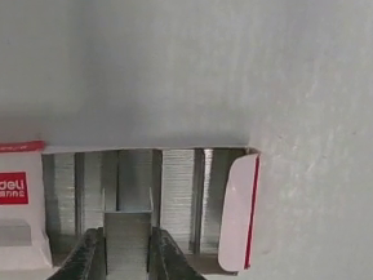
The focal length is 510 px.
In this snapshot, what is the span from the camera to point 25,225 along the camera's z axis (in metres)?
0.15

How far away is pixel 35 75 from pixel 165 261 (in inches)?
2.84

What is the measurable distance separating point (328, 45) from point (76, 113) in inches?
3.01

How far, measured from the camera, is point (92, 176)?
15.1cm

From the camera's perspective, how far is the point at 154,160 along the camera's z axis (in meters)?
0.15

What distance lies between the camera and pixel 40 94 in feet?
0.49

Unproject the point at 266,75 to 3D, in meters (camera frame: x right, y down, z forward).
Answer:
(0.023, -0.019, 0.154)

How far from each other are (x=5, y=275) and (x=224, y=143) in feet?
0.28

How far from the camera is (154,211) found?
0.513 feet

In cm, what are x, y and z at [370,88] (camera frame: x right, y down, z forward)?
(5.4, -1.5, 15.7)

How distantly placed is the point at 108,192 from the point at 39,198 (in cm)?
2.1

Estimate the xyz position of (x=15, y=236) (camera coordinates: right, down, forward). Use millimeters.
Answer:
(-52, 29, 146)

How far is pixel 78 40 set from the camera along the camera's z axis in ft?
0.49

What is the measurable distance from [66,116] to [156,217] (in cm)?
4.2

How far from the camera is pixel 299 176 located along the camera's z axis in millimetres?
161

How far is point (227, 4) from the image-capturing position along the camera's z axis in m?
0.15

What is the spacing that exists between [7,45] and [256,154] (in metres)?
0.08

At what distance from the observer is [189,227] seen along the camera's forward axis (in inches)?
6.25
